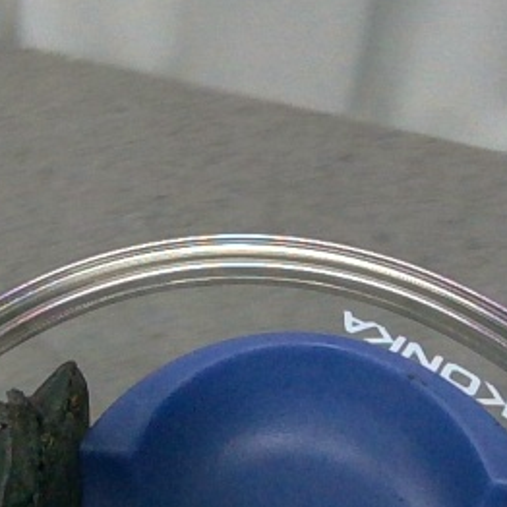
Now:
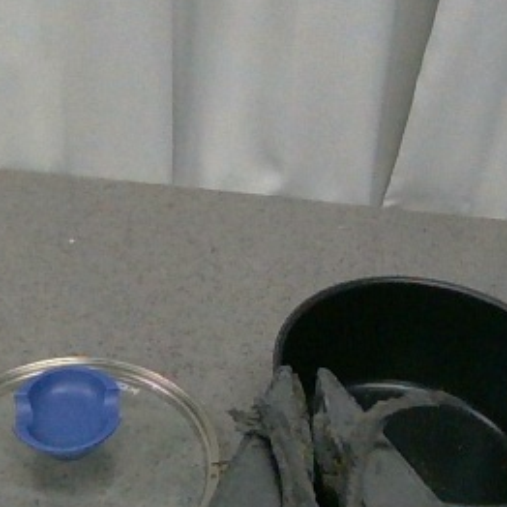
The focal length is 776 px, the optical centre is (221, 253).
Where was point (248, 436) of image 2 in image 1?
on the gripper
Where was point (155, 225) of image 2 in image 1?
[320, 196]
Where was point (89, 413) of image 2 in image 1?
out of view
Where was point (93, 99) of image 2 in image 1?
out of view
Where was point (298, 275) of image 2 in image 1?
out of view
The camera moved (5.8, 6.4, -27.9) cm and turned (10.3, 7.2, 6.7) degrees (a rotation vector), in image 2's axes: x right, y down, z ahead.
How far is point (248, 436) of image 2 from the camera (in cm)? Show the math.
In image 1: it moves with the camera, so can't triangulate
Estimated depth ≈ 8.5 cm
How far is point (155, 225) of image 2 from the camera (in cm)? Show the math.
In image 1: (320, 196)
Lens distortion: small
Without the rotation = (320, 196) rotated by (-10.3, -7.2, -6.7) degrees = (223, 330)
Disparity in y = 330 - 225 = 105 px
Pixels from centre = 330 - 253 = 77 px
Depth = (focal length · move down - pixels from centre · move ahead) / disparity = (776 · 6.4 - 77 · (-27.9)) / 105 = (4966.4 - (-2148.3)) / 105 = 7114.7 / 105 = 67.8 cm
